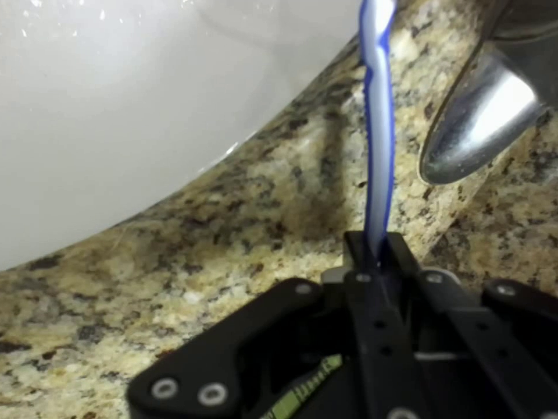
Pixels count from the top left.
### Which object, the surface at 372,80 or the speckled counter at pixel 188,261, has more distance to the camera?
speckled counter at pixel 188,261

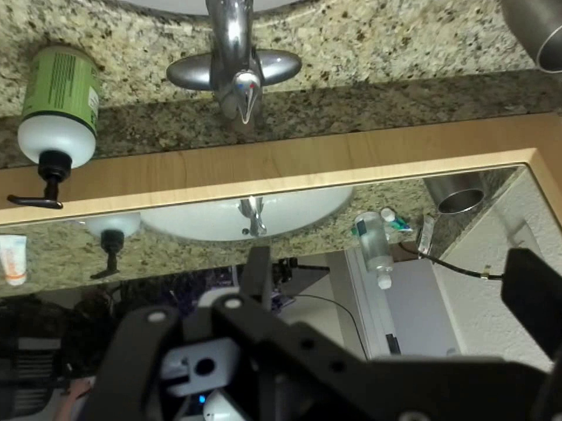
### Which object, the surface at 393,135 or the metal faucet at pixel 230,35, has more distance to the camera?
surface at 393,135

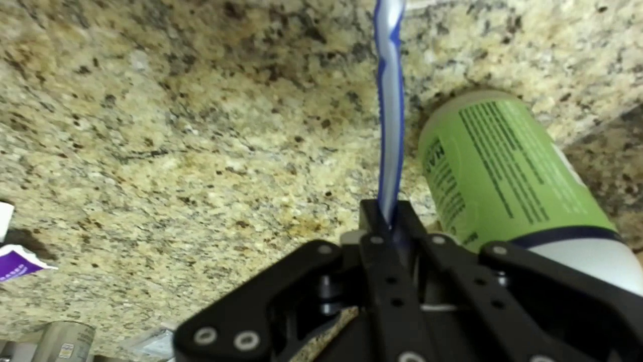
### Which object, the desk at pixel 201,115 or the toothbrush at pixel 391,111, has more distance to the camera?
desk

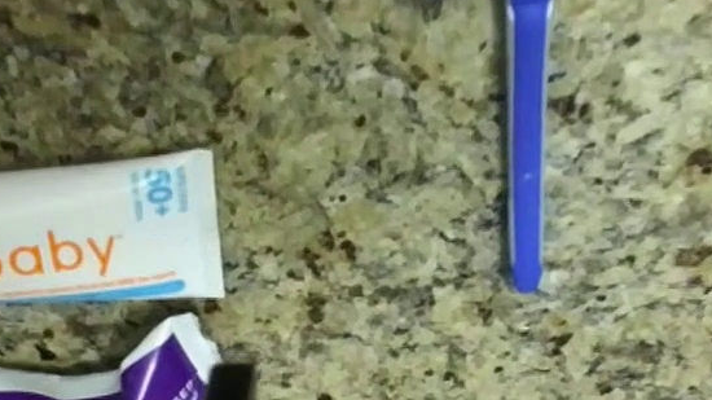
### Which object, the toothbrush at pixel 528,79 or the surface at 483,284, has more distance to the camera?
surface at 483,284

